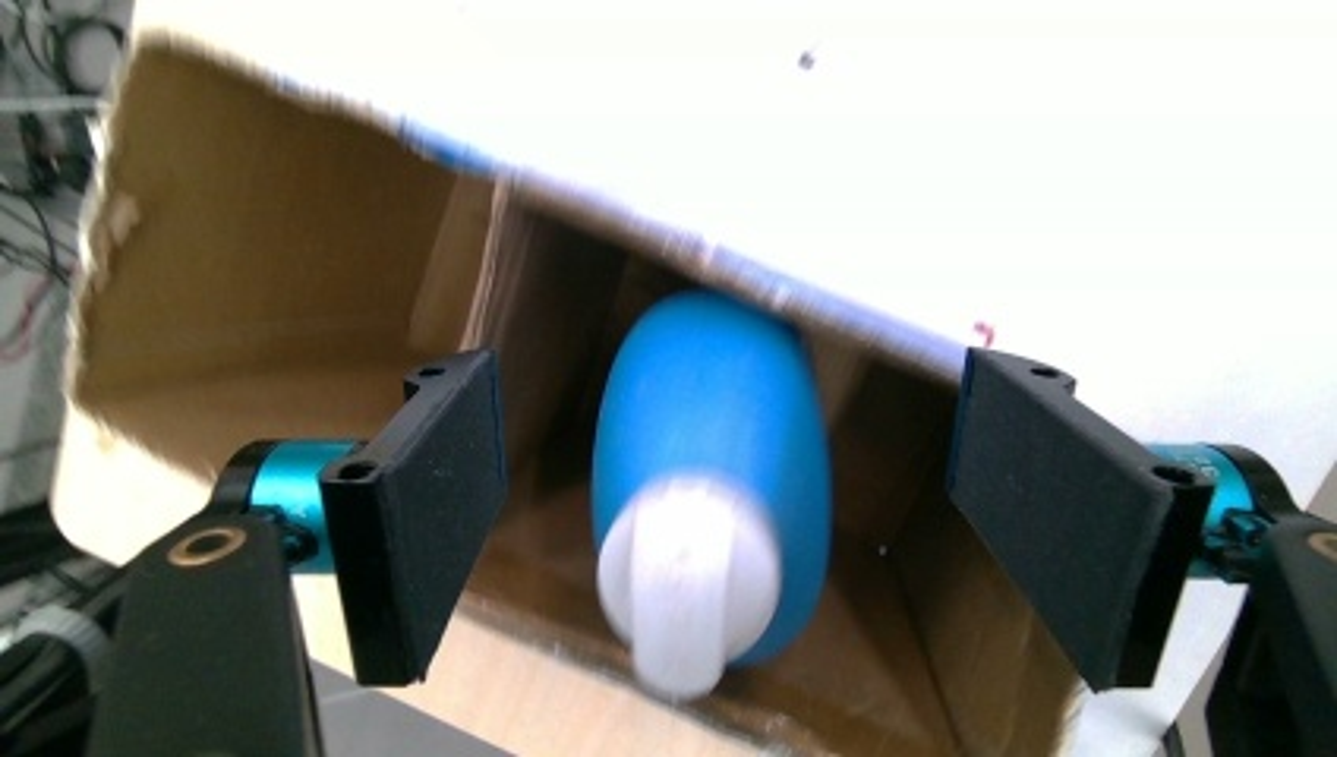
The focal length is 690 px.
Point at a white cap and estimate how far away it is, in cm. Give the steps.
Location: (688, 556)
Edges: (626, 642), (755, 504)
Apparent span = √((755 − 626)² + (642 − 504)²) = 189 px
Physical span ≈ 3.3 cm
Distance from the camera = focal length × physical span / apparent span = 690 × 3.3 / 189 = 12.0 cm
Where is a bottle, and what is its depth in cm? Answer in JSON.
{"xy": [711, 465], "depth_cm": 13.1}
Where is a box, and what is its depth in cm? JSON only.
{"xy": [307, 260], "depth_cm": 24.5}
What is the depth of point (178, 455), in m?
0.170
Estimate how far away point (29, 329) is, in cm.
122.6
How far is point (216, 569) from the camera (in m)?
0.061
